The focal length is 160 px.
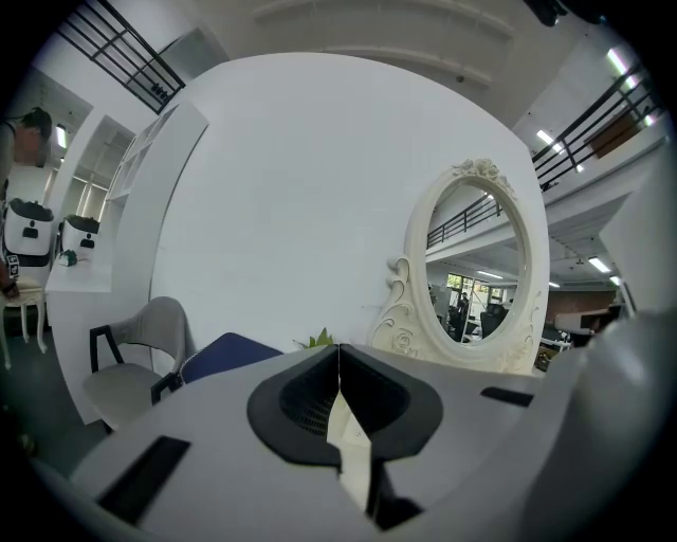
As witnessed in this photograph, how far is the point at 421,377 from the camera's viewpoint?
6.2 cm

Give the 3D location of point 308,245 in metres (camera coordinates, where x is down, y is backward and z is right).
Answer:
(-0.077, -0.506, -0.094)

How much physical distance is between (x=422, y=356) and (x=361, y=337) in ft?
0.626

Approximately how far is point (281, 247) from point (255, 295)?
0.630ft

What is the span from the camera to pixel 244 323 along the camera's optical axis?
20.00 inches

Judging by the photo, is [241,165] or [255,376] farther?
[241,165]

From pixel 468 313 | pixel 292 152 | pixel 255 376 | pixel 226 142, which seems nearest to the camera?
pixel 255 376

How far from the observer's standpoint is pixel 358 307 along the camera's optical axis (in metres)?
0.471

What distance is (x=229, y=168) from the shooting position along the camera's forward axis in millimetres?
589

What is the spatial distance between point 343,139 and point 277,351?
0.816 m

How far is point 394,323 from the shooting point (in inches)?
16.46

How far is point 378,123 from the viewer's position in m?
0.518

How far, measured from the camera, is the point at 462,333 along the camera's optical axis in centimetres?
41.0

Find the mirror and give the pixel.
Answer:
(480,271)

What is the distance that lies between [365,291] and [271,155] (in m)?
0.664

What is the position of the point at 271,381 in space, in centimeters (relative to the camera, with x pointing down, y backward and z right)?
(5.1, -6.1, -3.0)

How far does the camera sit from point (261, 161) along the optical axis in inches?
22.28

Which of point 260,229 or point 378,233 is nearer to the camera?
point 378,233
